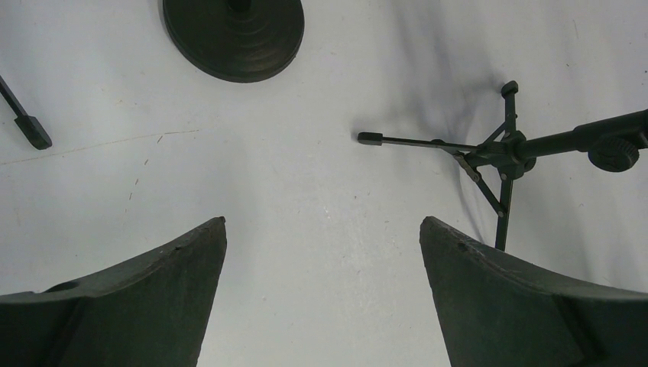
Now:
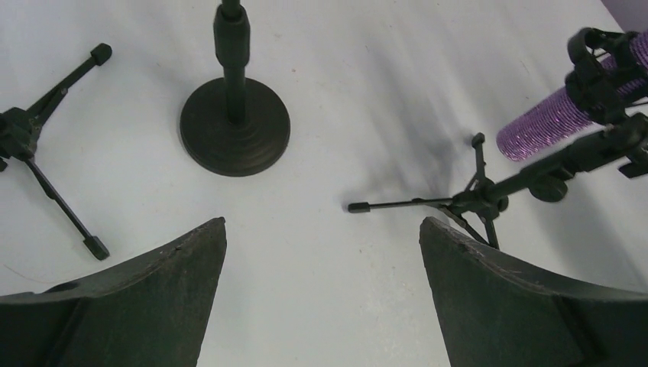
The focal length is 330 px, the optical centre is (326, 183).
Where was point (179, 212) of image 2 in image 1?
[149, 109]
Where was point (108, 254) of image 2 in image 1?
[49, 144]
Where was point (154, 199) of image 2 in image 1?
[119, 86]
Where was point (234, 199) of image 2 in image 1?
[220, 108]
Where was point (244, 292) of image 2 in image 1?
hidden
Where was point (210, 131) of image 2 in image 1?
[202, 14]
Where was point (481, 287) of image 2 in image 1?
on the gripper
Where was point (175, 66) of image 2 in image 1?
out of view
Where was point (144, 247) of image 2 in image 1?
[100, 144]
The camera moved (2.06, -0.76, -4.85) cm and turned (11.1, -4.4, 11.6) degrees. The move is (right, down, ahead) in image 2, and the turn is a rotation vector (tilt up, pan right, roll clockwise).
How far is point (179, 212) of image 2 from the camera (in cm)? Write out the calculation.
In image 1: (149, 109)
Lens distortion: small
With the camera's turn undone = (149, 109) rotated by (-11.1, 4.4, -11.6) degrees = (178, 208)
Disparity in y = 208 - 212 = -4 px, too small to triangulate
Estimated depth ≈ 30.3 cm
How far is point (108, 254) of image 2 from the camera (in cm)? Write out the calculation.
In image 1: (49, 144)
Lens distortion: small
With the camera's turn undone = (49, 144) rotated by (-11.1, 4.4, -11.6) degrees = (91, 260)
Disparity in x = 91 - 108 = -17 px
Pixels from centre = 91 - 326 = -235 px
Depth = (focal length · move right - pixels from centre · move ahead) / disparity = (330 · 2.06 - (-235) · (-4.85)) / (-17) = (679.8 - 1139.75) / (-17) = -459.95 / (-17) = 27.1 cm
